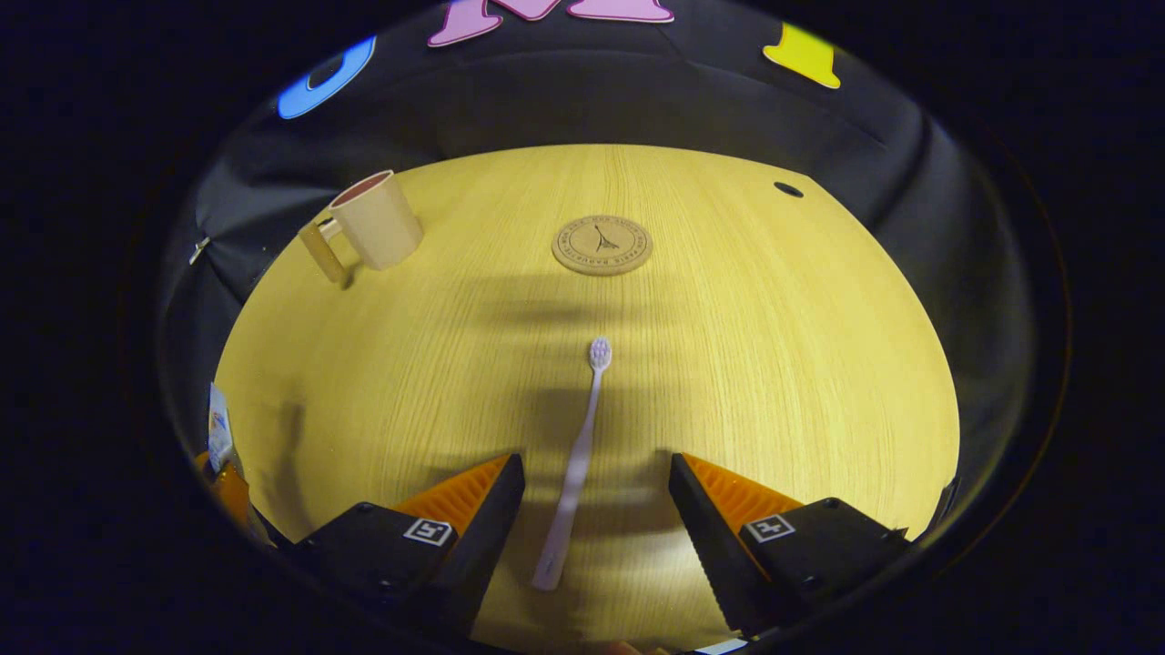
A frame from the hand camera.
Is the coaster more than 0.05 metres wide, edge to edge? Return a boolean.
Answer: True
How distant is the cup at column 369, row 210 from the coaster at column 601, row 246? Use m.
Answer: 0.227
